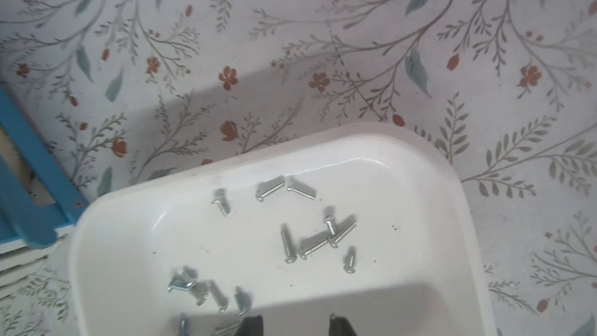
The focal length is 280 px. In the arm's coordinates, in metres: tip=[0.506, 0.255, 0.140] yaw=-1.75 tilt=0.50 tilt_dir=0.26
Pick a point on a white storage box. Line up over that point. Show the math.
White storage box: at (475, 275)
Where the gripper would land: (330, 245)
Offset right in the picture ≈ 0.075 m
Offset up in the picture ≈ 0.005 m (measured in the arm's xy plane; from this camera angle, the point appears below the landing spot)
Picture right, in the arm's axes = (cos(yaw), sin(yaw)) = (cos(-1.75), sin(-1.75)) = (-0.178, -0.984)
Picture up, in the arm's axes = (-sin(yaw), cos(yaw)) = (0.984, -0.178)
Move = offset right * picture right + offset up * picture up = 0.075 * (-0.178, -0.984) + 0.005 * (0.984, -0.178) = (-0.008, -0.075) m
New position = tip + move = (0.506, 0.255) + (-0.008, -0.075) = (0.498, 0.180) m
Length of the move = sqrt((-0.008)^2 + (-0.075)^2) = 0.075 m
Lined up to begin with (within 0.02 m)? 0.075 >= 0.02, so no
